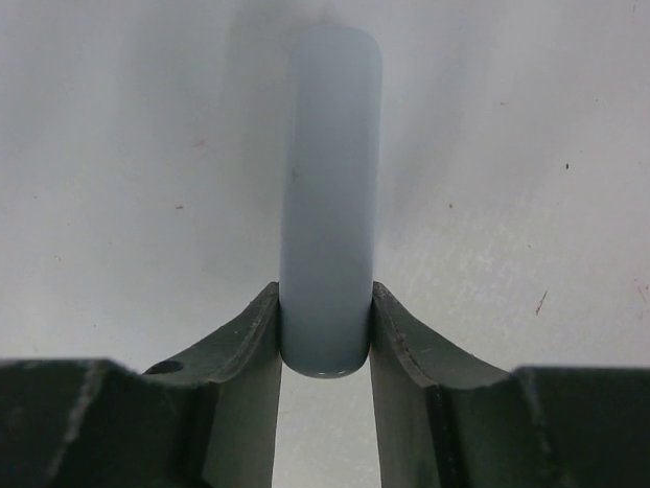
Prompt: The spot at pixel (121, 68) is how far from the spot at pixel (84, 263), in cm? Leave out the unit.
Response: 8.5

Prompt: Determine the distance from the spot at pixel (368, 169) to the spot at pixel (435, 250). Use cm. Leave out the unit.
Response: 5.4

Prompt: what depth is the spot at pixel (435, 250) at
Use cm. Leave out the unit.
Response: 16.6

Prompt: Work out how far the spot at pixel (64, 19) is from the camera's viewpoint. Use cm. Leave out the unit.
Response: 15.9

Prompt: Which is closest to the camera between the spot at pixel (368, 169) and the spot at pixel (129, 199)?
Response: spot at pixel (368, 169)

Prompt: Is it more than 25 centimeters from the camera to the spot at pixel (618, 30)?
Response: No

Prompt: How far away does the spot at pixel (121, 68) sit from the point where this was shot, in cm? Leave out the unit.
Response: 16.1

